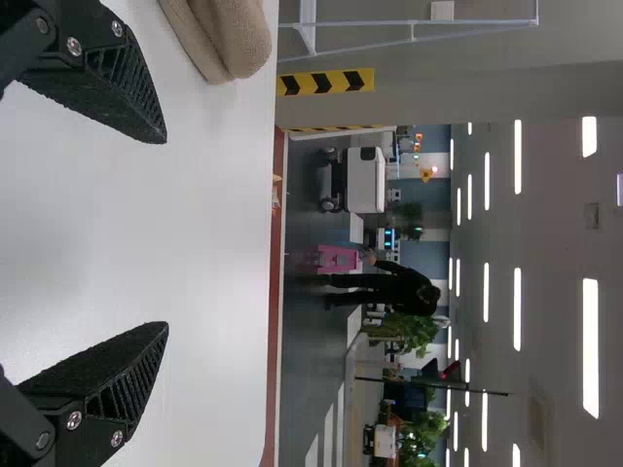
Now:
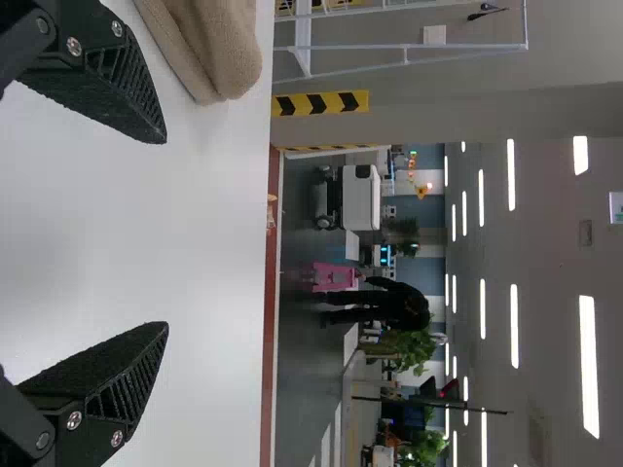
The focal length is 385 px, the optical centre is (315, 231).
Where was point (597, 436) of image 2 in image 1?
[596, 416]
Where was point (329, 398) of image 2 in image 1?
[332, 379]
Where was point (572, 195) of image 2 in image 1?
[580, 177]
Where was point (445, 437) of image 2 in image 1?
[446, 417]
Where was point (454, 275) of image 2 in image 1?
[458, 259]
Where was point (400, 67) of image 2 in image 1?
[408, 44]
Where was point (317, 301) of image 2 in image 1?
[321, 283]
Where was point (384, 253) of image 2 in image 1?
[389, 236]
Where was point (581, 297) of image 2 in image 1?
[585, 280]
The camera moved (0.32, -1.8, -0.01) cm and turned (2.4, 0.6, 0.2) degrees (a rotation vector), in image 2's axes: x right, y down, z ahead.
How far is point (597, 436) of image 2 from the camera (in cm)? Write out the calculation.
Same point in image 1: (596, 416)
Lens distortion: small
With the camera's turn undone = (596, 416) rotated by (-2.4, -0.6, -0.2) degrees = (596, 434)
Shift in y = 434 - 436 = -2 px, too small to triangulate
Estimated depth ≈ 336.0 cm
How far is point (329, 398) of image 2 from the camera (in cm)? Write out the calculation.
Same point in image 1: (332, 379)
Lens distortion: small
With the camera's turn undone = (332, 379) rotated by (-2.4, -0.6, -0.2) degrees = (329, 398)
Shift in x = 329 - 329 = 0 px, too small to triangulate
Estimated depth ≈ 522.3 cm
